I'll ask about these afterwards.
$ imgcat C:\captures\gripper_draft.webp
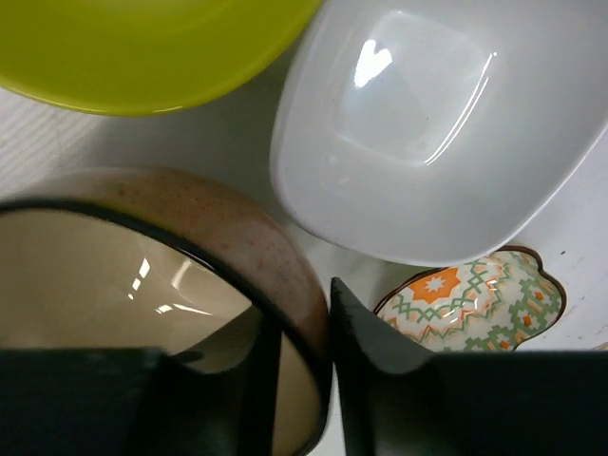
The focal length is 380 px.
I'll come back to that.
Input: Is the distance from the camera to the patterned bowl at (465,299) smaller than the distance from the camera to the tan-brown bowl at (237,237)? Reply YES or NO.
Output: NO
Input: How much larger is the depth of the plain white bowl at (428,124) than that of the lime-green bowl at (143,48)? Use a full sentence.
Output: The camera's distance to the plain white bowl at (428,124) is greater than its distance to the lime-green bowl at (143,48) by 4.7 centimetres.
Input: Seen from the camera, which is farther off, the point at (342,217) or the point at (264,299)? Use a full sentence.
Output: Comparing the point at (342,217) with the point at (264,299), the object at greater depth is the point at (342,217).
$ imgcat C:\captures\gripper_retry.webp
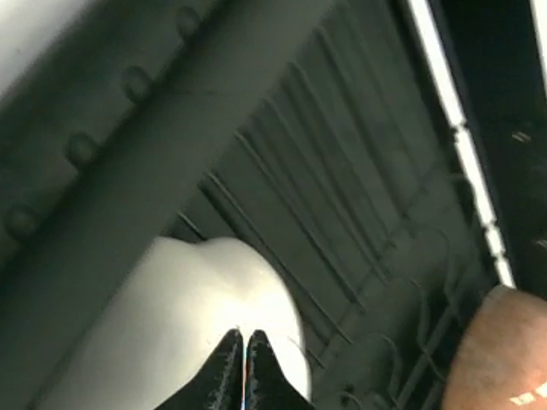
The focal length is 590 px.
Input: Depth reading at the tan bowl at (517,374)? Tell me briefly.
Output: The tan bowl at (517,374) sits 35.0 centimetres from the camera.
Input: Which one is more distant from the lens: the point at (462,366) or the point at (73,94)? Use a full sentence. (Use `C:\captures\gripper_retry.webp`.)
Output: As for the point at (462,366) and the point at (73,94), the farther away is the point at (462,366).
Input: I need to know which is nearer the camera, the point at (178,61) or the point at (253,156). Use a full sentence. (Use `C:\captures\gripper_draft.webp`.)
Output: Comparing how far the point at (178,61) and the point at (253,156) are from the camera, the nearer is the point at (178,61).
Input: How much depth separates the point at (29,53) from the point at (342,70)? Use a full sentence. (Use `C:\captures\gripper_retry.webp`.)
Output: The camera's distance to the point at (342,70) is greater than its distance to the point at (29,53) by 7.2 centimetres.
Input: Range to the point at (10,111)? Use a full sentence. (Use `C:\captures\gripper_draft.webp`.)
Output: The point at (10,111) appears at a camera distance of 13.5 centimetres.
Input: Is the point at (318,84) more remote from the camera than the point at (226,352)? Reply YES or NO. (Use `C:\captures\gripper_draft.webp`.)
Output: YES
